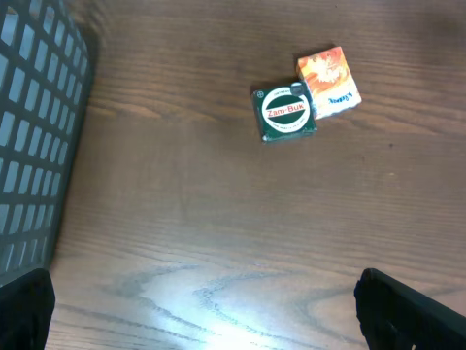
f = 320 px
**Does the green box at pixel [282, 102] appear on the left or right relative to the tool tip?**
right

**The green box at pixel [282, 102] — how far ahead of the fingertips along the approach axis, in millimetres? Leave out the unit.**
302

